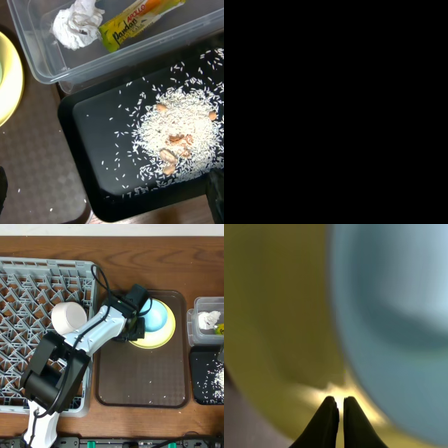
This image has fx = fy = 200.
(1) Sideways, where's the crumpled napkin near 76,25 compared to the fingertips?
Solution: The side-to-side move that centers the gripper on the crumpled napkin near 76,25 is 4.1 cm to the left.
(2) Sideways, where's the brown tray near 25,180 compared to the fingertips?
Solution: The side-to-side move that centers the gripper on the brown tray near 25,180 is 13.2 cm to the left.
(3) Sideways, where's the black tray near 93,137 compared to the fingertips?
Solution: The side-to-side move that centers the gripper on the black tray near 93,137 is 1.8 cm to the left.
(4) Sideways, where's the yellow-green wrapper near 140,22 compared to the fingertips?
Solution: The side-to-side move that centers the gripper on the yellow-green wrapper near 140,22 is 5.0 cm to the right.
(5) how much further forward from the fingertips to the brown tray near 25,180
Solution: The along-axis distance from the fingertips to the brown tray near 25,180 works out to 18.2 cm.
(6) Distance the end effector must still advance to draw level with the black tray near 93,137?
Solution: Along the gripper's pointing direction, the black tray near 93,137 lies ahead of the fingertips by 20.0 cm.
